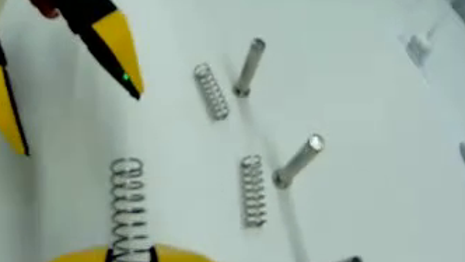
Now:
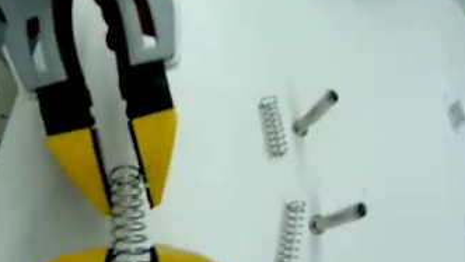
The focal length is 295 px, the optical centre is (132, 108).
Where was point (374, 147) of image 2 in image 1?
[328, 95]
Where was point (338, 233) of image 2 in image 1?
[303, 179]
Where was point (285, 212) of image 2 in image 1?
[240, 171]
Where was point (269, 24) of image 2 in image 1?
[197, 6]
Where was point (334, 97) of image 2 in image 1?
[261, 44]
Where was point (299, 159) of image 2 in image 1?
[244, 118]
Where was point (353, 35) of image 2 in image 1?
[287, 1]
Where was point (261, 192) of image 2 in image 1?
[209, 155]
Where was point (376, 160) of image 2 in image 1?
[333, 106]
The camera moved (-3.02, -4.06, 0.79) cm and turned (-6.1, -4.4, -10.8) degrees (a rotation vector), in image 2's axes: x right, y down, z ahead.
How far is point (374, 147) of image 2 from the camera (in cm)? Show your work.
Same point in image 1: (328, 95)
Lens distortion: too large to triangulate
Estimated depth: about 22.5 cm
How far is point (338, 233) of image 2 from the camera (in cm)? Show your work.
Same point in image 1: (303, 179)
Lens distortion: too large to triangulate
Estimated depth: about 18.7 cm
